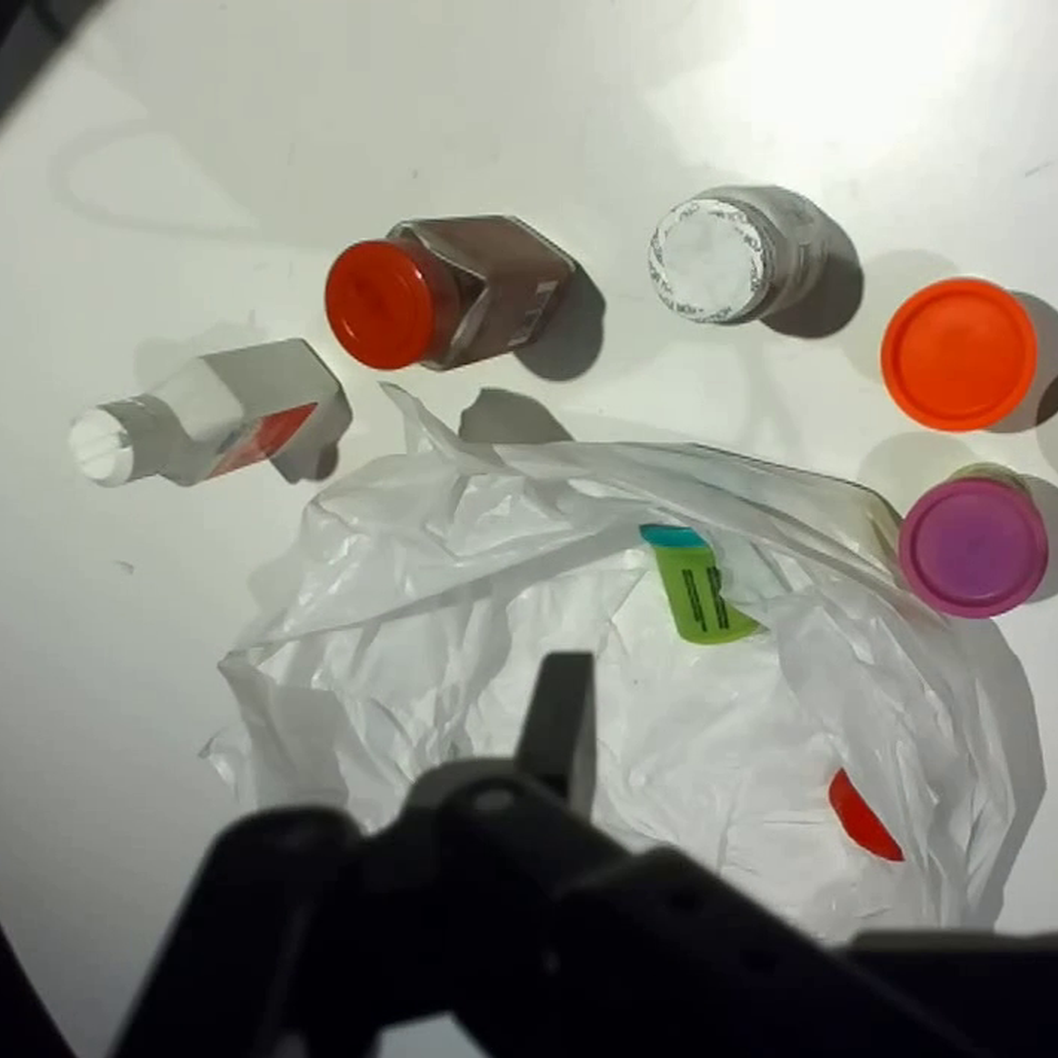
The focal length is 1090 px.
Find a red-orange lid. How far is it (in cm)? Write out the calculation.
Pixel: (378, 299)
Opposite edges: (357, 243), (402, 366)
Span in the image = √((402 − 357)² + (366 − 243)²) = 131 px
Physical span ≈ 4.4 cm
Depth = focal length × physical span ÷ span in the image = 1090 × 4.4 ÷ 131 = 36.6 cm
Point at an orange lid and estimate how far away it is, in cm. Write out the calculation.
Pixel: (960, 340)
Opposite edges: (881, 354), (1036, 354)
Span in the image = 1036 − 881 = 155 px
Physical span ≈ 5.1 cm
Depth = focal length × physical span ÷ span in the image = 1090 × 5.1 ÷ 155 = 35.9 cm
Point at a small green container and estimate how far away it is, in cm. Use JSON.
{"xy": [710, 622], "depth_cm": 44.5}
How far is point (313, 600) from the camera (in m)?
0.448
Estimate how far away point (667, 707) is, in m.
0.504
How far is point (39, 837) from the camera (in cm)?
70.8
